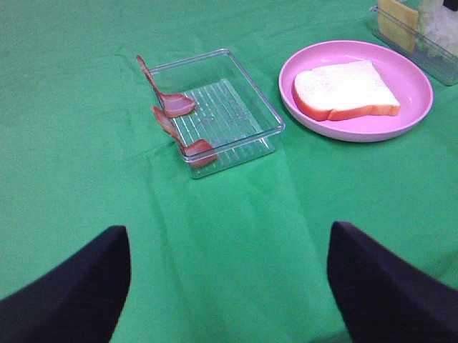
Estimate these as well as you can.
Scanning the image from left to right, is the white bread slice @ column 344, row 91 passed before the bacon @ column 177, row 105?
no
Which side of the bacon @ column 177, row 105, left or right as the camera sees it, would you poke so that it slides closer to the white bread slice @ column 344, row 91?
left
